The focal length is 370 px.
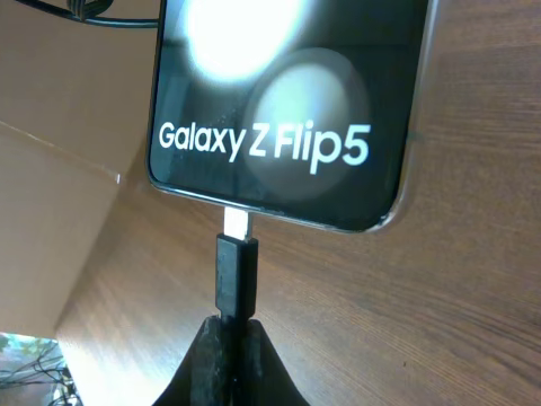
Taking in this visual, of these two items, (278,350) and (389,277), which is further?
(278,350)

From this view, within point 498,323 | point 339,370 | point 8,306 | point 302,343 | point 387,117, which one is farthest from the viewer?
point 8,306

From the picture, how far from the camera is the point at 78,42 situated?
2.295ft

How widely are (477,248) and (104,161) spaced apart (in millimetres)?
736

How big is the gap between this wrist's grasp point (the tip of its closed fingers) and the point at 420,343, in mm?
266

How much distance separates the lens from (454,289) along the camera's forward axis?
0.310m

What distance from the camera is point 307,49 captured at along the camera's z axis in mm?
74

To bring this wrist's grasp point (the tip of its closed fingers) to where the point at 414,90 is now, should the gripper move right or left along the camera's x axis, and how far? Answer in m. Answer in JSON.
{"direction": "right", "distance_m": 0.033}

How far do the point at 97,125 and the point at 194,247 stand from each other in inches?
15.93

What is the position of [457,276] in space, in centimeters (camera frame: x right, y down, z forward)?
(15.2, 6.1, 31.3)

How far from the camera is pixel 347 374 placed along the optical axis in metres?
0.339

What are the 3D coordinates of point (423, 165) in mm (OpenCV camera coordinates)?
(147, -37, 368)

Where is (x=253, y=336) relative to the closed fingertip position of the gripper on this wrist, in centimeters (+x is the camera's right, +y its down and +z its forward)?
(0.5, -0.5, -1.5)

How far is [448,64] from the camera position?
0.391 m

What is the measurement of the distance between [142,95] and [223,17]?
807 mm

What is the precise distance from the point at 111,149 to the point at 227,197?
0.802 meters

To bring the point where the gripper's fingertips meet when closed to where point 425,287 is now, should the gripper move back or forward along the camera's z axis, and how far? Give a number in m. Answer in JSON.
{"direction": "forward", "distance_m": 0.230}

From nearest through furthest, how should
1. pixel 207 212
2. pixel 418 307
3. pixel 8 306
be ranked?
1. pixel 418 307
2. pixel 207 212
3. pixel 8 306

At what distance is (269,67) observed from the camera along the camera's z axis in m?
0.079

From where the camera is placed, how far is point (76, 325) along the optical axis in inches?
29.02

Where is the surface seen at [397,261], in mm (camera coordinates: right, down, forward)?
(116, 54, 349)

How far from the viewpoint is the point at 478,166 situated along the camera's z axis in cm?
33.4

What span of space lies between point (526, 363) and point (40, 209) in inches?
32.10

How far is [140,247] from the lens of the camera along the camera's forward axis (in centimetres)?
67.3

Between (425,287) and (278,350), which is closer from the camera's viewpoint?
(425,287)

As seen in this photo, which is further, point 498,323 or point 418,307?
point 418,307

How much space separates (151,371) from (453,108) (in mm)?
511
